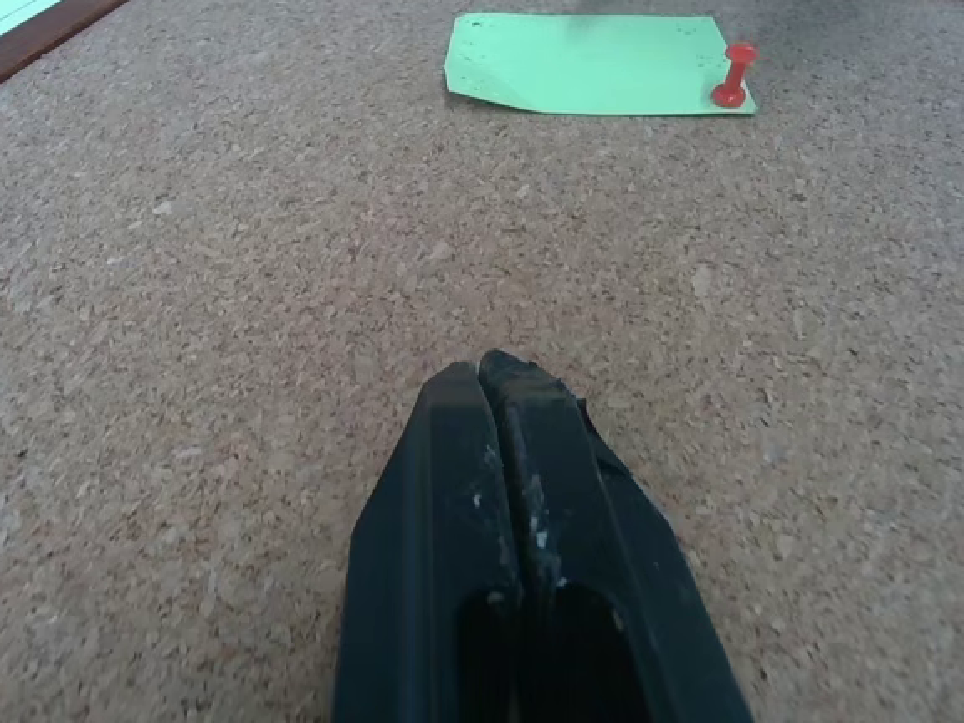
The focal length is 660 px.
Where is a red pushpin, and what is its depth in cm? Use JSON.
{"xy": [733, 74], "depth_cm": 15.3}
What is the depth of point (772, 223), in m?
0.132
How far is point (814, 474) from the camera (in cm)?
9.7
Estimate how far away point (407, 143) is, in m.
0.155
